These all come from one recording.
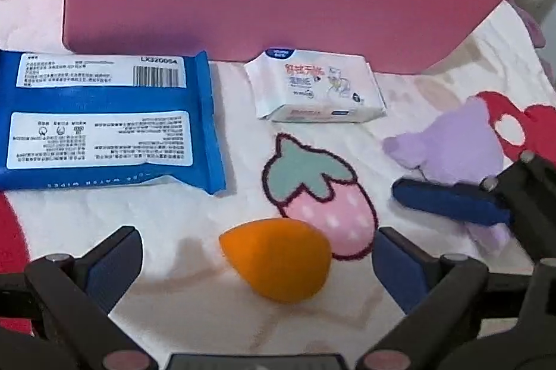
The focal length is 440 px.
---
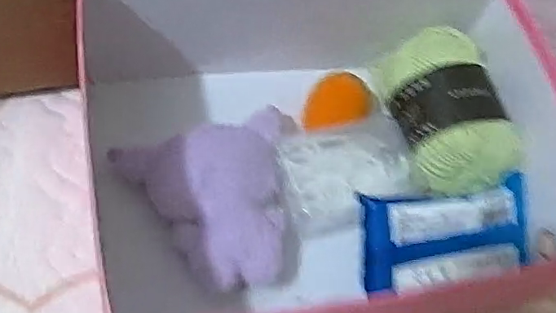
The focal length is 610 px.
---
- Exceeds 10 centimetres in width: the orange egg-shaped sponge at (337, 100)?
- no
